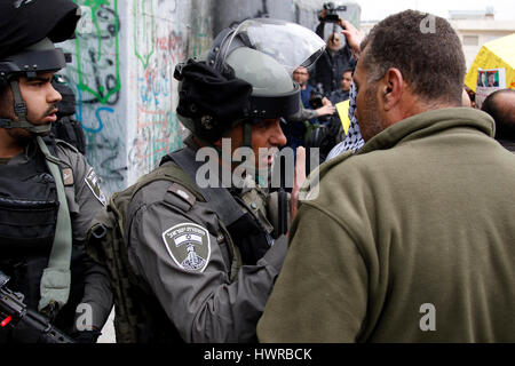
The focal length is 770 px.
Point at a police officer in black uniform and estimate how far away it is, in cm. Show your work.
Position in the image: (221, 216)
Edges: (166, 340), (267, 20)
Size in the image = sqrt((267 - 166)**2 + (340 - 20)**2) = 336 px
Actual size ~ 71.6 cm
Distance = focal length * actual size / size in the image = 770 * 71.6 / 336 = 164.1 cm
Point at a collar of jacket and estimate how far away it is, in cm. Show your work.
Position in the image: (430, 126)
Edges: (357, 152), (488, 114)
Size in the image = sqrt((488 - 357)**2 + (152 - 114)**2) = 136 px
Actual size ~ 23.2 cm
Distance = focal length * actual size / size in the image = 770 * 23.2 / 136 = 131.4 cm
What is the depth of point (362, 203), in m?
1.248
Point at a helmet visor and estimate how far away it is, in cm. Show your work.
Position in the image: (275, 42)
Edges: (226, 38), (324, 47)
Size in the image = sqrt((324 - 226)**2 + (47 - 38)**2) = 98 px
Actual size ~ 23.9 cm
Distance = focal length * actual size / size in the image = 770 * 23.9 / 98 = 187.8 cm
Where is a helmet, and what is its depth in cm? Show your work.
Position in the image: (245, 77)
Edges: (181, 120), (313, 32)
Size in the image = sqrt((313 - 181)**2 + (120 - 32)**2) = 159 px
Actual size ~ 35.1 cm
Distance = focal length * actual size / size in the image = 770 * 35.1 / 159 = 170.0 cm
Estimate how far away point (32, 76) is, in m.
1.769
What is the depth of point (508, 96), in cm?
228.6
